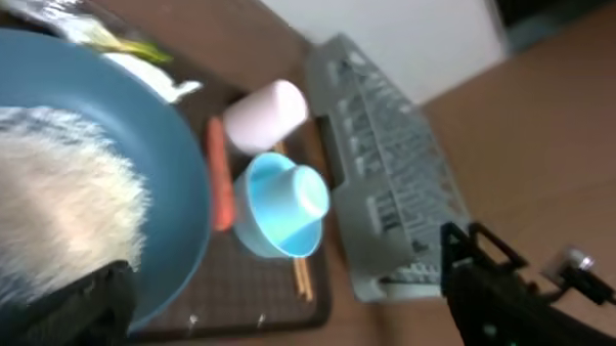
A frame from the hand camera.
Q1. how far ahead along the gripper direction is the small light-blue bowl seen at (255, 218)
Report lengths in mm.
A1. 187 mm

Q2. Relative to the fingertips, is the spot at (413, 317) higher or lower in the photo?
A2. Lower

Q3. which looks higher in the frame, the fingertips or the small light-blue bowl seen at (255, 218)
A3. The small light-blue bowl seen at (255, 218)

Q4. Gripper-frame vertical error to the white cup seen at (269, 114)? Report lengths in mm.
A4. Down by 45 mm

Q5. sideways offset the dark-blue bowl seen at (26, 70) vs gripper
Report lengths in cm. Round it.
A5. Left by 18 cm

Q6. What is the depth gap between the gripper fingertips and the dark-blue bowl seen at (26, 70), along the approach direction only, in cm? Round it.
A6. 16 cm

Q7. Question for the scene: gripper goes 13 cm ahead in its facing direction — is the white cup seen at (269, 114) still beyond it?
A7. Yes

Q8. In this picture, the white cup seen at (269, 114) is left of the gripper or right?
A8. Left

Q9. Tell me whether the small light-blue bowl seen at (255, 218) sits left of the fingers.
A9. Yes

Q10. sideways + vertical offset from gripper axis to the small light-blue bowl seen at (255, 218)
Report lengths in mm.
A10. Left by 33 mm / down by 112 mm

